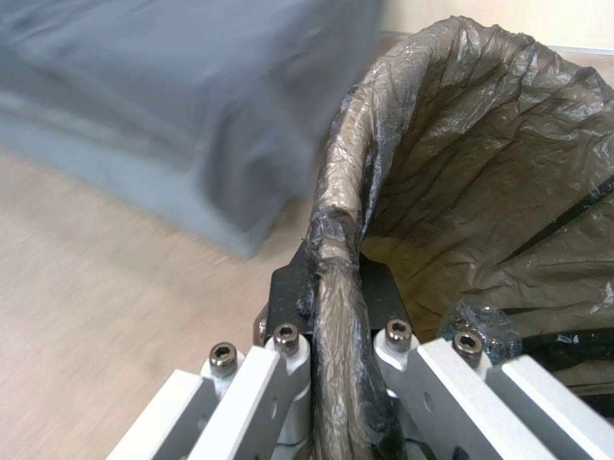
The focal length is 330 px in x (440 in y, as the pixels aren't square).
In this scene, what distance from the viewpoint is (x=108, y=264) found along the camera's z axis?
0.632 meters

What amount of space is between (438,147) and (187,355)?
0.449 m

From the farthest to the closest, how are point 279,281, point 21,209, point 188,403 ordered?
point 21,209
point 279,281
point 188,403

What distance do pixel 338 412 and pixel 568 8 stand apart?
3.552 feet

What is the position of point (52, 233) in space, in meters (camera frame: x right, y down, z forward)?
(-0.551, 0.005, 0.704)

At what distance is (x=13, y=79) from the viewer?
20.90 inches

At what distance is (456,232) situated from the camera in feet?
0.685

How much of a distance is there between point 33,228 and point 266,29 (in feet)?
2.127

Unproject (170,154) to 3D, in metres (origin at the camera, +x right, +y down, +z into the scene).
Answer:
(-0.203, -0.084, 0.494)

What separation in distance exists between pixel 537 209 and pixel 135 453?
0.692 ft

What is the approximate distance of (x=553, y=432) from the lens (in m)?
0.069

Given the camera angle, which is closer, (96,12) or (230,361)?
(230,361)

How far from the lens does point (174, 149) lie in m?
0.483

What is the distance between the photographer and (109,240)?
2.189 feet

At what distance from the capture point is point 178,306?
559 millimetres

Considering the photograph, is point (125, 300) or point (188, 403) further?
point (125, 300)

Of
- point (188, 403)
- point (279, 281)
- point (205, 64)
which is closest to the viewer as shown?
point (188, 403)

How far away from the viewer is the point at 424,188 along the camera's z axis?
0.643 ft

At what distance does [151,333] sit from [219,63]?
339 millimetres

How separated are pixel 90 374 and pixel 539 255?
0.587m

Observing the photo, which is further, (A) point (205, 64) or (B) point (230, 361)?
(A) point (205, 64)

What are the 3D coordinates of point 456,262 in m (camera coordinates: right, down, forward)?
(0.095, 0.015, 0.213)

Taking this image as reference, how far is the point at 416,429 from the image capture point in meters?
0.090
